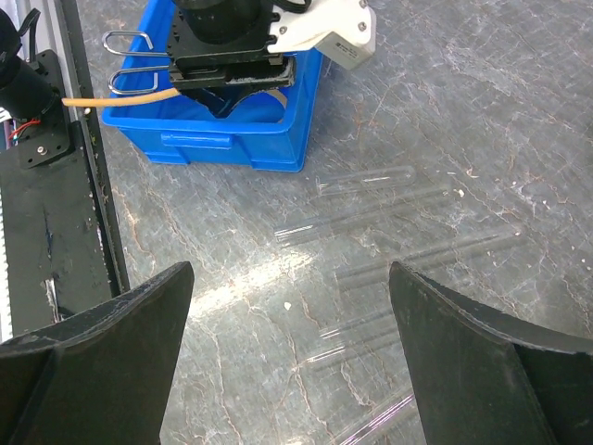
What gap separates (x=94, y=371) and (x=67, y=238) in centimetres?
40.1

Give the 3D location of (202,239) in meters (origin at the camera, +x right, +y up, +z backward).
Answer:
(-0.098, -0.017, -0.386)

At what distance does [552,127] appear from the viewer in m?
0.37

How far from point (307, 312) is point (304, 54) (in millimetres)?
246

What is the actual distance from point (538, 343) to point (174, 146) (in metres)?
0.35

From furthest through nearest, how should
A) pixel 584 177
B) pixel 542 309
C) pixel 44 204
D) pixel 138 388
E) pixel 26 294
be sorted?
pixel 44 204 > pixel 26 294 > pixel 584 177 > pixel 542 309 > pixel 138 388

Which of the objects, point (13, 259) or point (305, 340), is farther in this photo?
point (13, 259)

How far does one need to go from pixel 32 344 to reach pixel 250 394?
0.926 feet

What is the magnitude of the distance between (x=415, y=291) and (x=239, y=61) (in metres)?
0.21

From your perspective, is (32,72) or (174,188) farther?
(32,72)

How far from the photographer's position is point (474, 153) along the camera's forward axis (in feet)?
1.21

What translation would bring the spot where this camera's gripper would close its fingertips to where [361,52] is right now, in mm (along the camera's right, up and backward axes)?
(50, 142, -108)

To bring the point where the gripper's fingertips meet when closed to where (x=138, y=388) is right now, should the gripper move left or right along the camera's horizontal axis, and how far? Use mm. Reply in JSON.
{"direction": "left", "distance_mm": 41}

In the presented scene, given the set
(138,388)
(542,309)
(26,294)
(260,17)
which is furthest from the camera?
(26,294)

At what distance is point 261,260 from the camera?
36.7 cm

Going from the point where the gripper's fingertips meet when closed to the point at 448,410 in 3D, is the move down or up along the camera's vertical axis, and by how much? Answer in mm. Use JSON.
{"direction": "down", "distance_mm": 28}

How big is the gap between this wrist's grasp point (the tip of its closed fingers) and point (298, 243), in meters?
0.22

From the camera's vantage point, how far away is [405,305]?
0.13 metres

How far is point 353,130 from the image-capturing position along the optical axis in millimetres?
404

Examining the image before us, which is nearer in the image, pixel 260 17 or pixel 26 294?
pixel 260 17

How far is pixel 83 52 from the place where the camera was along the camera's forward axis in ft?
1.75

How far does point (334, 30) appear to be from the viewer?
9.55 inches

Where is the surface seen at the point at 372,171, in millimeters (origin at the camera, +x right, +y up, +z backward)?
(82, 54, -382)

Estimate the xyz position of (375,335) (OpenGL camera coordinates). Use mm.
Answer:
(72, -100, -323)

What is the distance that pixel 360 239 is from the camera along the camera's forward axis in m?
0.36

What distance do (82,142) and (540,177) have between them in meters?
0.53

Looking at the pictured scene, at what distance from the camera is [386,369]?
312 millimetres
